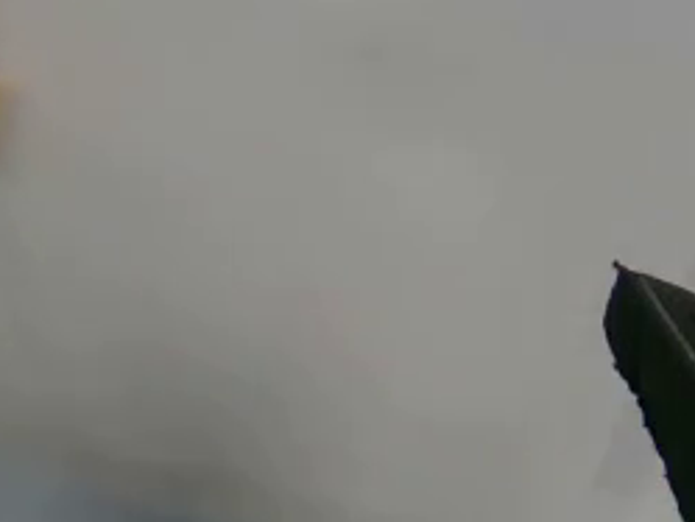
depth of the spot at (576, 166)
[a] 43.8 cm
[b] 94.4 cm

[a] 43.8 cm

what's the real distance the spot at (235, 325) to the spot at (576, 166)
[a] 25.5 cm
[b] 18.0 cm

[a] 25.5 cm

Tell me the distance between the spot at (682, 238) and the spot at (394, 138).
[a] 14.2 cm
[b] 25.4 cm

[a] 14.2 cm

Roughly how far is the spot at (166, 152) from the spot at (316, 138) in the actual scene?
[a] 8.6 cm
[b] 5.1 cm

[a] 8.6 cm

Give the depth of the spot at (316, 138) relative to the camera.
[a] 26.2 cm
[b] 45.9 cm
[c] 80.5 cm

[b] 45.9 cm

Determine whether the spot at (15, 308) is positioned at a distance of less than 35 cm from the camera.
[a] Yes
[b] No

[b] No

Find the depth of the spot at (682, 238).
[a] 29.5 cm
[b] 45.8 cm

[b] 45.8 cm

